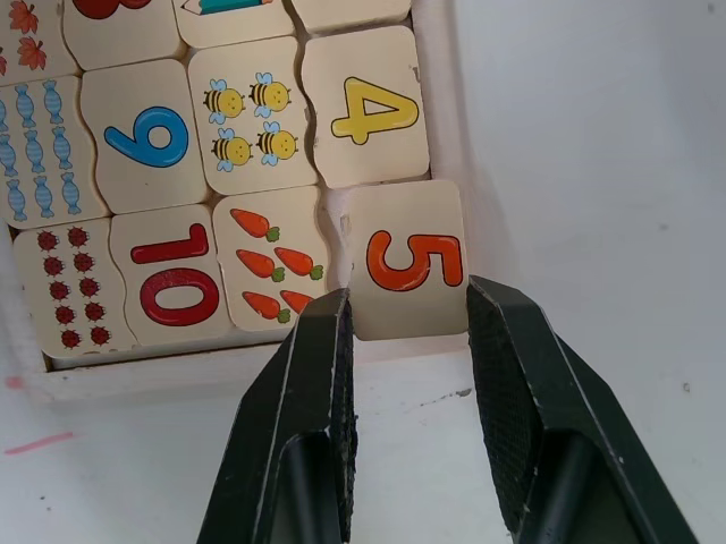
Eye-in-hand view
Find the distance between the surface at (140, 48) and the camera. (in millimeters) Roughly is fine. Answer in JSON. Answer: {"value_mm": 107}
Looking at this photo, what's the depth of the surface at (573, 179), in millimeters? Roughly is fine. Answer in JSON. Answer: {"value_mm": 112}
Is the surface at (330, 197) less than 60 millimetres from the camera? Answer in JSON. Answer: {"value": false}
Let me know the depth of the surface at (144, 230). (in millimeters) Roughly is fine. Answer in JSON. Answer: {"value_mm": 116}
Find the distance between the surface at (450, 383) and the camera. (in millimeters) Roughly is fine. Answer in JSON. Answer: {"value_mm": 124}
